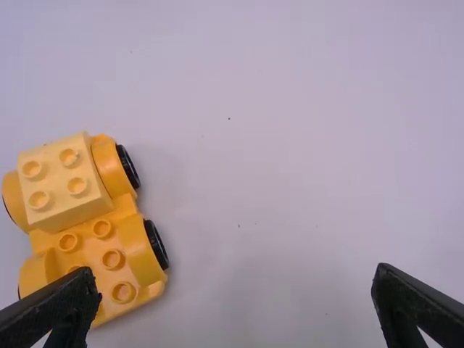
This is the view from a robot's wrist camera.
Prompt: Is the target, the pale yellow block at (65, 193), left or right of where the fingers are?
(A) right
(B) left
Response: (B) left

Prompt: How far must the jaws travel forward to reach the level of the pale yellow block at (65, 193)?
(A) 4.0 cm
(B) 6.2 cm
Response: (A) 4.0 cm

